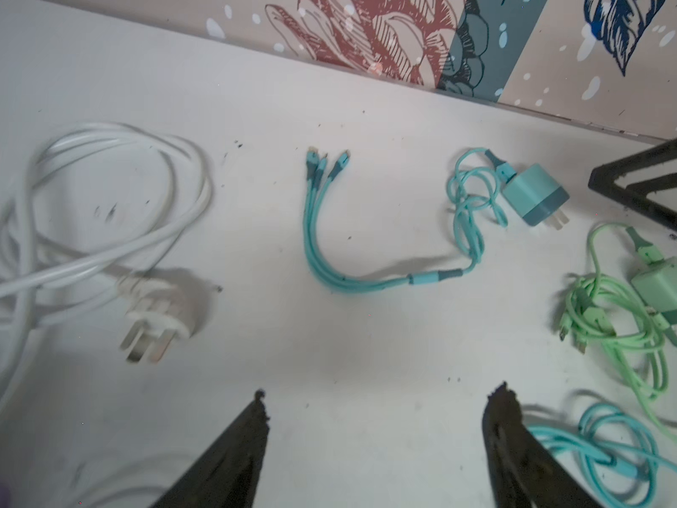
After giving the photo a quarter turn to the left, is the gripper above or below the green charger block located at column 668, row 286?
below
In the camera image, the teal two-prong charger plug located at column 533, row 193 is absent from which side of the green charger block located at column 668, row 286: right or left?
right
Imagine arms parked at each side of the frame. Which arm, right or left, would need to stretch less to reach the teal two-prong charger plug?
right
